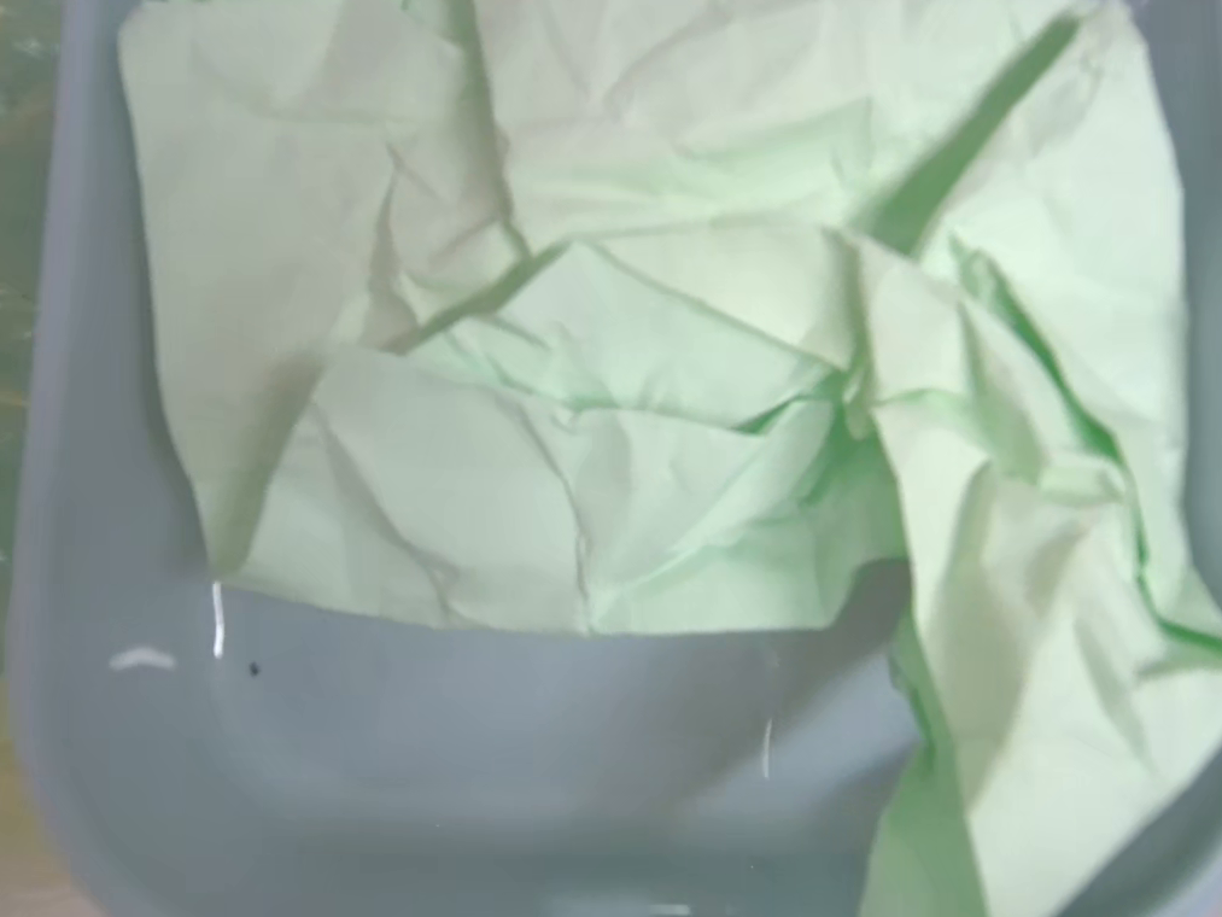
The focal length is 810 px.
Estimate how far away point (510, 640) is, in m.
0.095
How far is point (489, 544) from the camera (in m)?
0.082
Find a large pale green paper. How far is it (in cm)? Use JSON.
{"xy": [659, 177], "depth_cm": 8.1}
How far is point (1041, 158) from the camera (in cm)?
8.0
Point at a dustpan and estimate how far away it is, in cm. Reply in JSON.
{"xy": [531, 746], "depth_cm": 9.4}
